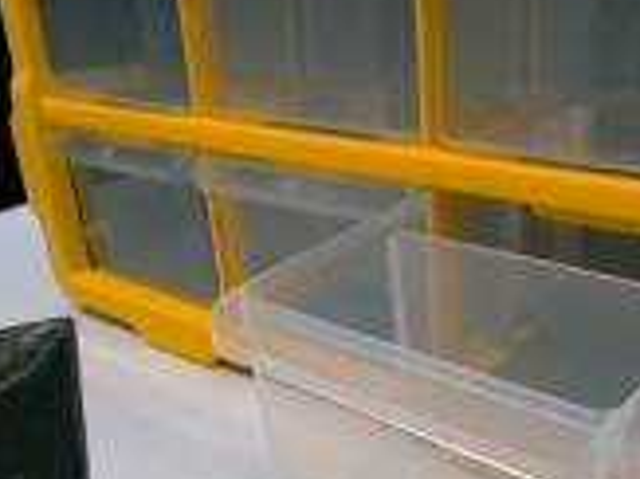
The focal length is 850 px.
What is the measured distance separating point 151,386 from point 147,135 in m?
0.12

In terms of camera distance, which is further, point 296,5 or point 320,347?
point 296,5

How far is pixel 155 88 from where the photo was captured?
394 millimetres

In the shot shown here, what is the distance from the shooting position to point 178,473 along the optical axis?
1.100 feet

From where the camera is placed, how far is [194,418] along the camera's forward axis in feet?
1.22

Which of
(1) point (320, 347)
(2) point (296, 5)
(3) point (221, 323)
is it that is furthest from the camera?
(2) point (296, 5)

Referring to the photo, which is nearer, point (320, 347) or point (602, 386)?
point (320, 347)

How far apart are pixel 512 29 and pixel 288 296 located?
0.11 meters

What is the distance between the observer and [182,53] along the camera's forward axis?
14.64 inches

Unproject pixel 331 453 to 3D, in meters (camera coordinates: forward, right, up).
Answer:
(0.232, 0.004, -0.059)

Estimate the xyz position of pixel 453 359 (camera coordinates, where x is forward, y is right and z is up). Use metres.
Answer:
(0.286, 0.046, -0.041)

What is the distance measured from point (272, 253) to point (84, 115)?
4.82 inches

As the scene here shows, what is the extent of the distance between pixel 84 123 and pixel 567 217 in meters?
0.25

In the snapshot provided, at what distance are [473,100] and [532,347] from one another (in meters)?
0.08

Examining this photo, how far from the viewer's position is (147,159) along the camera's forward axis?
15.76 inches

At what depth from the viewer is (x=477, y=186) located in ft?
0.92

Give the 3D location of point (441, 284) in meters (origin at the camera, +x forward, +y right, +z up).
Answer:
(0.276, 0.040, -0.015)

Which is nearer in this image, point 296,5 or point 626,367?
point 626,367

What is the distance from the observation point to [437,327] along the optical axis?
0.28m

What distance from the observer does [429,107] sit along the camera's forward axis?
0.29 metres

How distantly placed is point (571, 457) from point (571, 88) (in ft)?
0.42

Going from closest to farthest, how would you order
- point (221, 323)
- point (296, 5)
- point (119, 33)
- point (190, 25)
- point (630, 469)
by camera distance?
point (630, 469)
point (221, 323)
point (296, 5)
point (190, 25)
point (119, 33)

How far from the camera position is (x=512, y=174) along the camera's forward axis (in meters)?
0.27
